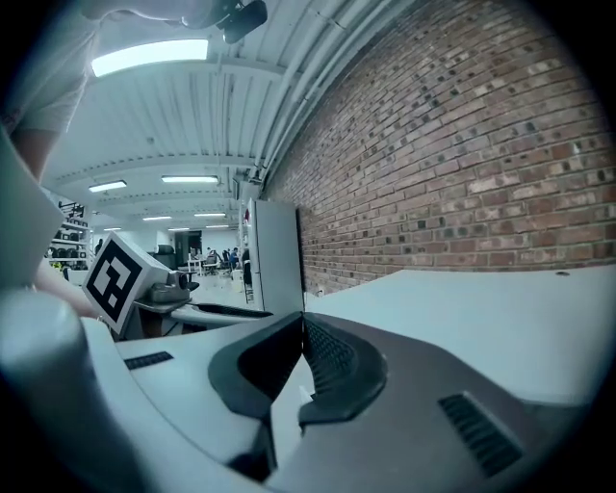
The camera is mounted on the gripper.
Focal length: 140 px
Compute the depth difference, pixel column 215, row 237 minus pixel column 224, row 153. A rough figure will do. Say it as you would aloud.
One hundred eighty-three centimetres

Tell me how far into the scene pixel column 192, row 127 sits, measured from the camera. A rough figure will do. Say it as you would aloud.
One hundred fifty-six centimetres

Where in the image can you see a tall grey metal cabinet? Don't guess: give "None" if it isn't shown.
column 274, row 251

